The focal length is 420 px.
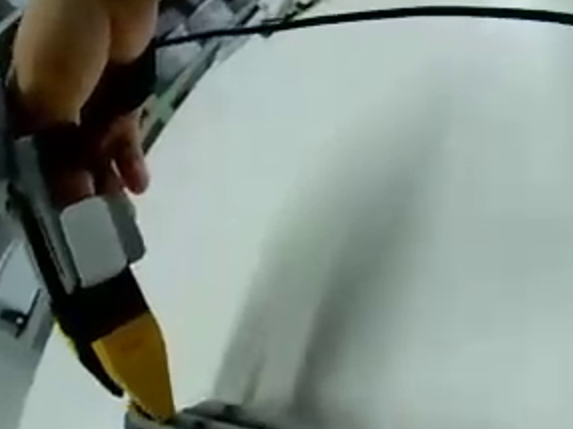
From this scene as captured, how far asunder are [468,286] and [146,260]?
0.455m

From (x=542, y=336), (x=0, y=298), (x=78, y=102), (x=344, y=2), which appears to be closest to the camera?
(x=542, y=336)

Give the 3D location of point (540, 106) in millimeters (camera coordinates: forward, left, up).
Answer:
(212, -142, 71)

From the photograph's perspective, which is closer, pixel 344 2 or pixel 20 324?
pixel 344 2

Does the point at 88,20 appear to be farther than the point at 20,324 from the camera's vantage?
No

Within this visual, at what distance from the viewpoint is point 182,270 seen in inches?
16.77

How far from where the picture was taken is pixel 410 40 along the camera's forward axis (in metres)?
0.389

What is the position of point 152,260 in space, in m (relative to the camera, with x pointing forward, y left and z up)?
(0.524, 0.171, -0.053)

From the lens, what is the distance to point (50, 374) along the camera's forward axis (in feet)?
2.211

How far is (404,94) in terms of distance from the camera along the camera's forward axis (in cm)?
32.6

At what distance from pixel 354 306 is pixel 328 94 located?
0.912 ft

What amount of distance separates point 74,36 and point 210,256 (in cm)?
27.1

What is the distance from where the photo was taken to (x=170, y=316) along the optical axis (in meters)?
0.384

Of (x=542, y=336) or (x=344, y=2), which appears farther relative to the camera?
(x=344, y=2)

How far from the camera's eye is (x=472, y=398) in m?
0.141

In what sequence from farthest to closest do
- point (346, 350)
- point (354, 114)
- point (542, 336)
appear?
point (354, 114)
point (346, 350)
point (542, 336)

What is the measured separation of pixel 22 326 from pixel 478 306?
2288 mm

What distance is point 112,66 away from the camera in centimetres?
18.8

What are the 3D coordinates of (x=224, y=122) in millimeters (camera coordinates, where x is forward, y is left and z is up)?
(669, 100, 149)

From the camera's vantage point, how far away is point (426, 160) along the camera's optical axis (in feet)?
0.831

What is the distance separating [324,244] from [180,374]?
0.154m

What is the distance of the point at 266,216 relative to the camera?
14.09 inches
